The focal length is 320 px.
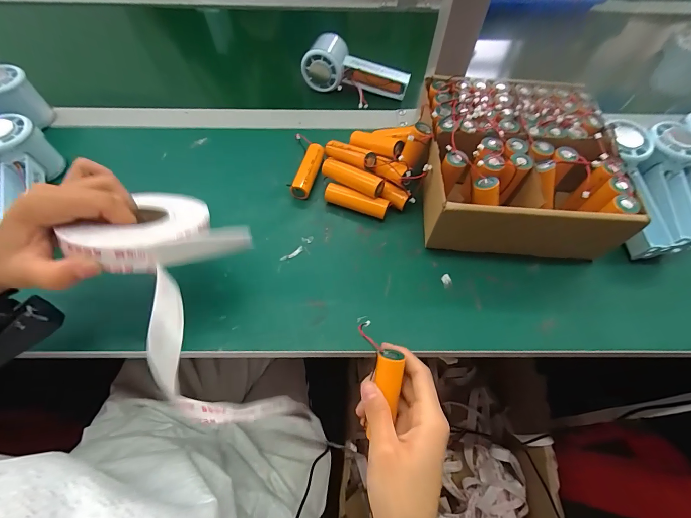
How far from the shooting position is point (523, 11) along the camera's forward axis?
23.71 inches

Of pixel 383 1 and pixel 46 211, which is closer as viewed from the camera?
pixel 46 211

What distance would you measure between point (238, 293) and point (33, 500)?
0.186m

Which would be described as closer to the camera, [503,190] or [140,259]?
[140,259]

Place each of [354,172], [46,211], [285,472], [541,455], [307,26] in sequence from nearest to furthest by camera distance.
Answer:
[46,211] < [354,172] < [285,472] < [541,455] < [307,26]

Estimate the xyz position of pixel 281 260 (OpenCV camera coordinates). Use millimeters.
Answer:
(-68, 2, 339)

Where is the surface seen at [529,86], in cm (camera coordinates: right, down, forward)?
(20.9, -19.6, 36.5)

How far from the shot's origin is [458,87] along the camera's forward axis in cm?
36.8

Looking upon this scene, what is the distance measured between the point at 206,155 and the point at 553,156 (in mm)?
403

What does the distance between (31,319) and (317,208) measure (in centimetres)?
26.5

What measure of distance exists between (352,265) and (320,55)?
30.2cm

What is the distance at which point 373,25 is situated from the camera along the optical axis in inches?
25.62

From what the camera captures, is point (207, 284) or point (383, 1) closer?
point (207, 284)

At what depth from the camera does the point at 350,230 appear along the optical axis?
35.8cm

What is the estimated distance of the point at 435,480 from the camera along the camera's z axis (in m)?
0.208

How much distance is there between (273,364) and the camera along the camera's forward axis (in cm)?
52.3

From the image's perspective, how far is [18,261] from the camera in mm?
211

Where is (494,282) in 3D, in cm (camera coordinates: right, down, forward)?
(15.2, 2.4, 32.7)

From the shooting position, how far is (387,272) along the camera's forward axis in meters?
0.333

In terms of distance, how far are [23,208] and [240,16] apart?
0.742 m

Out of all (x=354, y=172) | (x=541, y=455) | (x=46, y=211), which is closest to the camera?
(x=46, y=211)

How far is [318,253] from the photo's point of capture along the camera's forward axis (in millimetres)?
345

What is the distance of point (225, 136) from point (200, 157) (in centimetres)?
4.5
